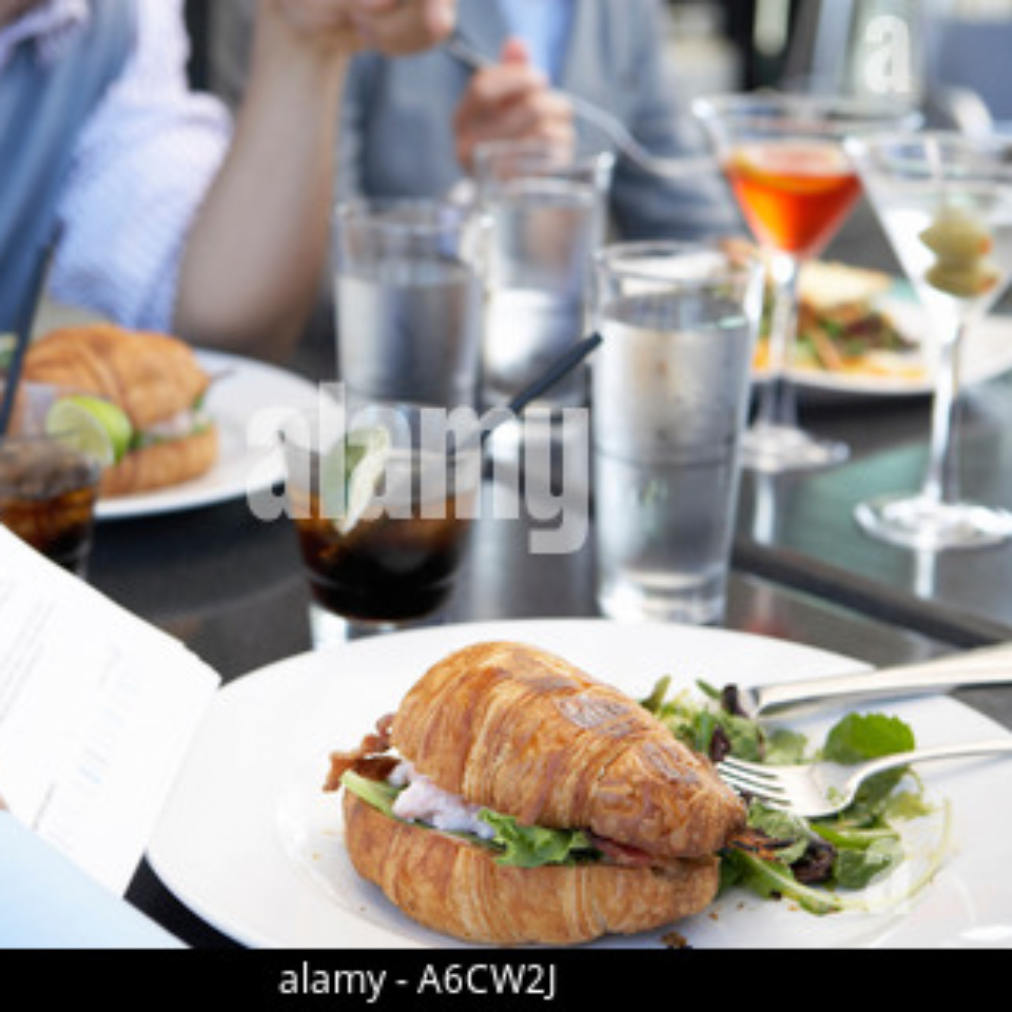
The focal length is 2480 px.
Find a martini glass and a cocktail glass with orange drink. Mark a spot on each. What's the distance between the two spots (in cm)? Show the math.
Martini glass: pixel (959, 283), depth ≈ 103.9 cm
Cocktail glass with orange drink: pixel (789, 229), depth ≈ 119.5 cm
Offset in the image plane ≈ 6.3 cm
Depth offset = 119.5 - 103.9 = 15.6 cm
Distance = √(offset in the image plane² + depth offset²) = √(6.3² + 15.6²) = 16.8 cm
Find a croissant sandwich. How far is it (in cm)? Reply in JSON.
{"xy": [532, 804], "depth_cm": 69.8}
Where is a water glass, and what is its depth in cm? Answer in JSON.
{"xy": [668, 425], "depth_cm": 92.2}
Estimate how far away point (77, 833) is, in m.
0.73
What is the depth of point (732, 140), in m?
1.19
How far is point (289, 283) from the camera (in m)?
1.42
